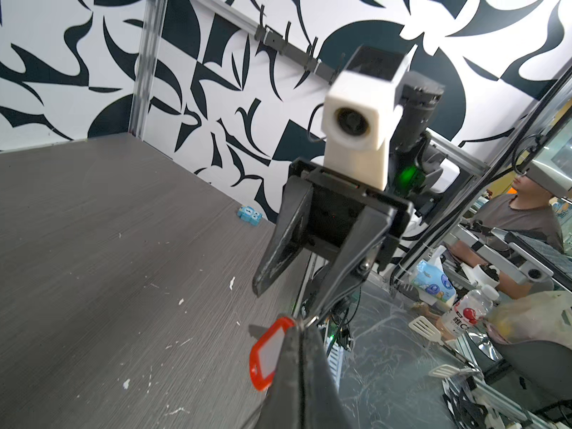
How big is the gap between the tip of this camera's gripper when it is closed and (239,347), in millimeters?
408

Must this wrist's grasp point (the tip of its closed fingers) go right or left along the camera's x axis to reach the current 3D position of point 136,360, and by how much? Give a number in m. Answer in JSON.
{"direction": "left", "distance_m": 0.224}

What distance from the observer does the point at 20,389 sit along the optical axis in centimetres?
31.0

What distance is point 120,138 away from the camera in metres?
0.78

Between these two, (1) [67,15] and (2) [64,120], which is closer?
(1) [67,15]

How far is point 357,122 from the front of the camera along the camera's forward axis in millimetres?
126

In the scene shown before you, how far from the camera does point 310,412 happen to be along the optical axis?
5.9 cm

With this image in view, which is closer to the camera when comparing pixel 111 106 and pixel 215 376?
pixel 215 376

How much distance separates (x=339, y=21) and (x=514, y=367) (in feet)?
5.02

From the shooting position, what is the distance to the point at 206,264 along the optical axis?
560 millimetres

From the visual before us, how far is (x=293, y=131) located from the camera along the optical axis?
0.73 m

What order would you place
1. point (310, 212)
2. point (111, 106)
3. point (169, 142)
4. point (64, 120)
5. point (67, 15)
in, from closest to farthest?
1. point (310, 212)
2. point (67, 15)
3. point (64, 120)
4. point (111, 106)
5. point (169, 142)

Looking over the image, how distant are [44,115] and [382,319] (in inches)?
38.99

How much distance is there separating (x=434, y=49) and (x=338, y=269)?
66.8 centimetres

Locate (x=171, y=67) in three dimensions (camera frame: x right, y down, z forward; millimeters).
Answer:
(-358, -434, 759)

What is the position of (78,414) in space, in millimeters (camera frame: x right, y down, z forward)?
(-248, 224, 314)

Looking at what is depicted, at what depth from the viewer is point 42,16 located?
51.3 cm

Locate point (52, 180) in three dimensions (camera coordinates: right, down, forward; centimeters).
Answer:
(-50.3, -7.0, 54.8)

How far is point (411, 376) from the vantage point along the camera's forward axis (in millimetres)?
565

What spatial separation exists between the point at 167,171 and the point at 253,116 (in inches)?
12.20

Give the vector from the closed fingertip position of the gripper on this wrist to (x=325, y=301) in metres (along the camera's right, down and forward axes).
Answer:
(0.019, 0.001, 0.048)

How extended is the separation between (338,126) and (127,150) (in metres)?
0.81

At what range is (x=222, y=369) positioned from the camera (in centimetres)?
41.4

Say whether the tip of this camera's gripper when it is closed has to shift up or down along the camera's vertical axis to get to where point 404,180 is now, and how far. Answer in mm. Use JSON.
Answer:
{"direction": "up", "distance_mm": 84}

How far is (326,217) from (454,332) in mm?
765

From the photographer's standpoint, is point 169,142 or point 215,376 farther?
point 169,142

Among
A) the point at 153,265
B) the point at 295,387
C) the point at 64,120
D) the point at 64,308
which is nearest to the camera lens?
the point at 295,387
